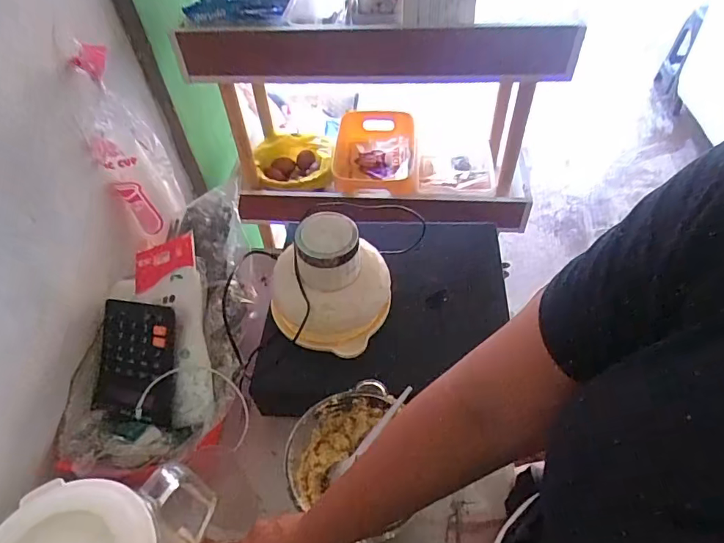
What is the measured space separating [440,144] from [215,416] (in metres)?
0.787

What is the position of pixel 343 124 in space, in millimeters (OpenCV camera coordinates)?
(-42, -336, 1082)

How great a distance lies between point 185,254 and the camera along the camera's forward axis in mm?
677

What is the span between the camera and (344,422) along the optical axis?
642 millimetres

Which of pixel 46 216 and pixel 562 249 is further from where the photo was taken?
pixel 562 249

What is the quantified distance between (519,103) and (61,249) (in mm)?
723

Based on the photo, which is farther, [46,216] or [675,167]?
[675,167]

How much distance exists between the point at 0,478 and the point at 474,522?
0.562 metres

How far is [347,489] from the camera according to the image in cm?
43.2

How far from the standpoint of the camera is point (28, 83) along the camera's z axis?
562 mm

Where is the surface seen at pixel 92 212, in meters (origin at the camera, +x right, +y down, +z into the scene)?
(-0.383, -0.084, 0.675)

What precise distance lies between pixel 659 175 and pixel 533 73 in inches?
78.02

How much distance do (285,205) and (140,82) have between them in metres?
0.332

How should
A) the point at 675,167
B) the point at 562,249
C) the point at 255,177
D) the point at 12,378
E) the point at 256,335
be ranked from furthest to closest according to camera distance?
the point at 675,167 → the point at 562,249 → the point at 255,177 → the point at 256,335 → the point at 12,378

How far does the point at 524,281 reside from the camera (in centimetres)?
206.6

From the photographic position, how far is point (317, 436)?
0.637 m

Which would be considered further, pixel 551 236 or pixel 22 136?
pixel 551 236

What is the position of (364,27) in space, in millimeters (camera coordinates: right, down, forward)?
(3, -357, 692)

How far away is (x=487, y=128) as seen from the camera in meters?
1.103

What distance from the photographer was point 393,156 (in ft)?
3.368

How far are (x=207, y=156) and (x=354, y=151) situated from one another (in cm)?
32.3

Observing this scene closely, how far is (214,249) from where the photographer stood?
28.27 inches

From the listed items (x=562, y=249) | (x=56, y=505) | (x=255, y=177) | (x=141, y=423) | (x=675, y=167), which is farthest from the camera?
(x=675, y=167)
